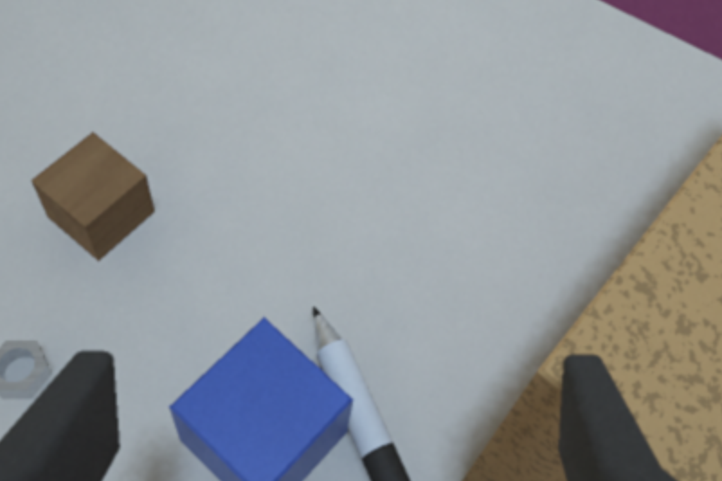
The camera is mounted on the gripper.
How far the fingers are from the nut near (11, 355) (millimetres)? roughly 130mm
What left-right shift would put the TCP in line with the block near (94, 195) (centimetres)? left by 7.2cm
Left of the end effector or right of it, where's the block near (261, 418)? left
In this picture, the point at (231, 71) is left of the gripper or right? left
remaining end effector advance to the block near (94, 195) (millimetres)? roughly 103mm
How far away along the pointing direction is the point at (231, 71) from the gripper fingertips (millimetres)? roughly 164mm
